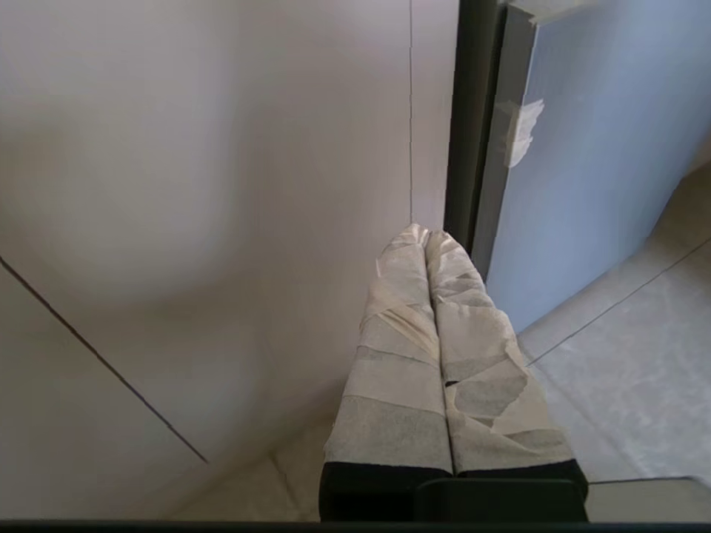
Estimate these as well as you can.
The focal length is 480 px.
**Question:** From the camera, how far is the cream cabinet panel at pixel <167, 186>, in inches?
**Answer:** About 19.0 in from the camera.

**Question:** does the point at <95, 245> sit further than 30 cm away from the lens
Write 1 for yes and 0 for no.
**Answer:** 1

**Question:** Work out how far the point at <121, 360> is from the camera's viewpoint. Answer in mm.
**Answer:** I'd estimate 599 mm.

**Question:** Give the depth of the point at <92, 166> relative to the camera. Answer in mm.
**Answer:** 430 mm or so.

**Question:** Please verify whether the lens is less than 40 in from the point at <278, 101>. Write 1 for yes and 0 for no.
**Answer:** 1

